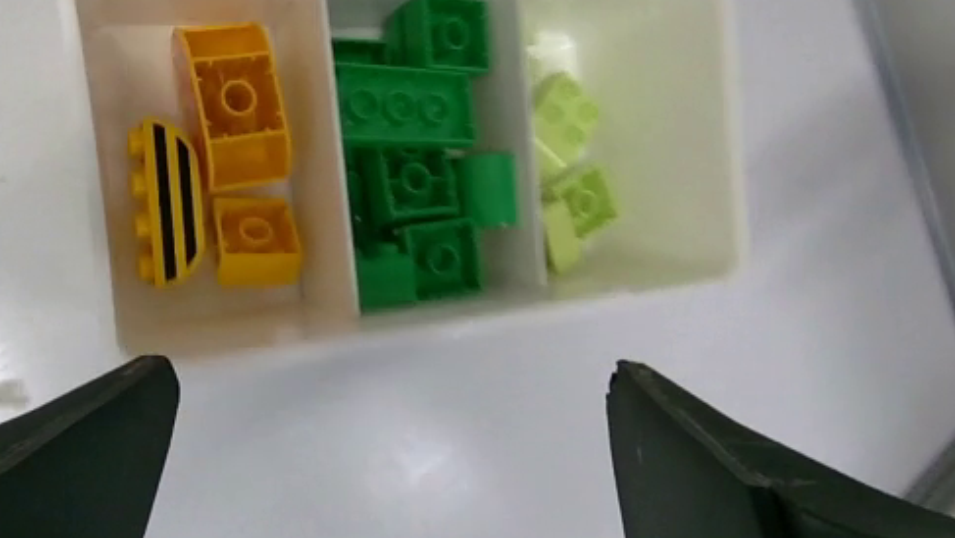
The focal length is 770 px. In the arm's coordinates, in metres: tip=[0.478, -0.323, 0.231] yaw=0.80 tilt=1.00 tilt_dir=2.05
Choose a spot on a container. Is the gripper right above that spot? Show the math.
Container: pixel (638, 24)
Where the gripper would land: (243, 356)
Gap right in the picture ~ 0.195 m
Gap up in the picture ~ 0.154 m
Picture right, in the arm's axes = (cos(yaw), sin(yaw)) = (cos(0.80), sin(0.80)) = (0.697, 0.717)
Picture up, in the arm's axes = (-sin(yaw), cos(yaw)) = (-0.717, 0.697)
Move = gap right * picture right + gap up * picture up = 0.195 * (0.697, 0.717) + 0.154 * (-0.717, 0.697) = (0.025, 0.247) m
Target = tip + move = (0.478, -0.323) + (0.025, 0.247) = (0.503, -0.076) m
Distance to move = sqrt(0.025**2 + 0.247**2) = 0.248 m
Lined up (within 0.02 m)? 0.248 >= 0.02, so no
